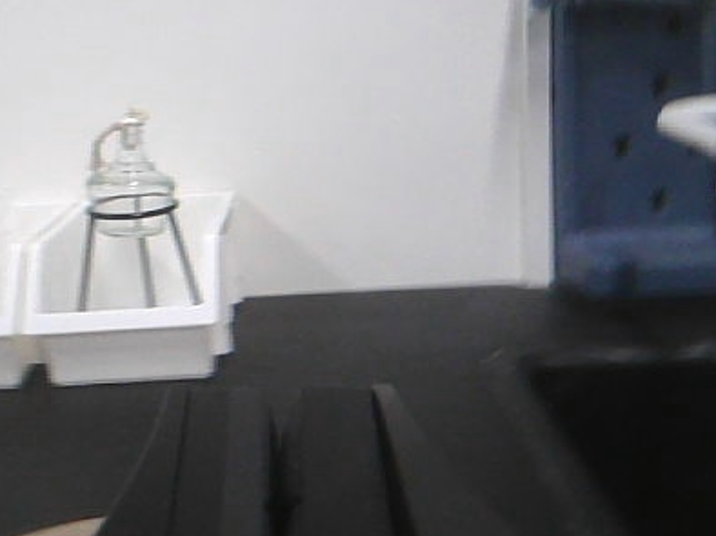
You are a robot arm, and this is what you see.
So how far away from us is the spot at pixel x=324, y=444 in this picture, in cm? Roughly 10.4 cm from the viewpoint.
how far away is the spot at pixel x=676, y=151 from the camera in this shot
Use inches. It's 35.1 in away.
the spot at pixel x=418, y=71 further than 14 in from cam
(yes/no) Yes.
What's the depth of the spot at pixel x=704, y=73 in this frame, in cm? The depth is 87.2 cm.
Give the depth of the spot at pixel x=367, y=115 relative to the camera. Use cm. I'd estimate 89.2 cm.
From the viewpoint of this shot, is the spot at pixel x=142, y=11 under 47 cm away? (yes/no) No.
